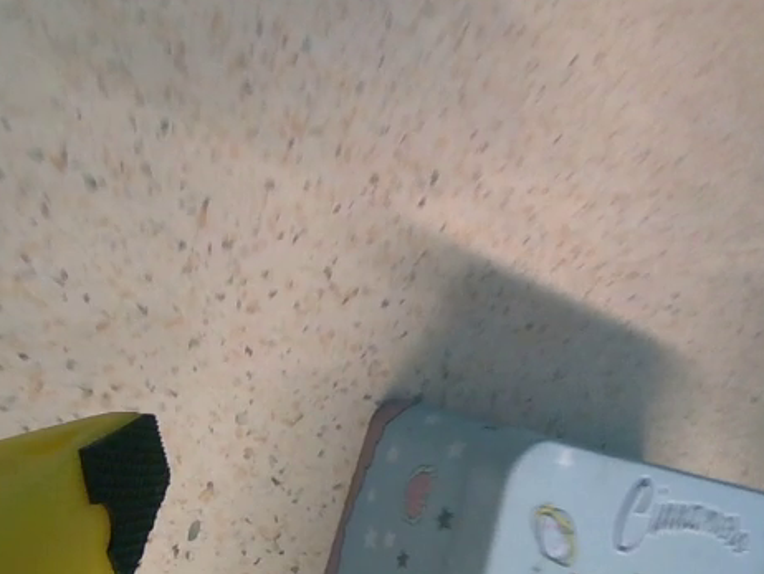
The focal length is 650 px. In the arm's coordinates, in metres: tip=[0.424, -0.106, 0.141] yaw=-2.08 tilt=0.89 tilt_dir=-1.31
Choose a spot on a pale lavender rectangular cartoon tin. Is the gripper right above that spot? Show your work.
Pale lavender rectangular cartoon tin: pixel (470, 515)
Going straight down, the gripper lands at: (188, 357)
Gap right in the image ≈ 0.054 m
Gap up in the image ≈ -0.040 m
Image right, in the arm's axes = (cos(yaw), sin(yaw)) = (cos(-2.08), sin(-2.08)) = (-0.487, -0.873)
Image up, in the arm's axes = (-sin(yaw), cos(yaw)) = (0.873, -0.487)
Move = gap right × image right + gap up × image up = 0.054 × (-0.487, -0.873) + (-0.040) × (0.873, -0.487) = (-0.061, -0.028) m
Target = tip + move = (0.424, -0.106) + (-0.061, -0.028) = (0.363, -0.134) m
Length of the move = √((-0.061)² + (-0.028)²) = 0.067 m
Lined up (within 0.02 m)? 0.067 ≥ 0.02, so no
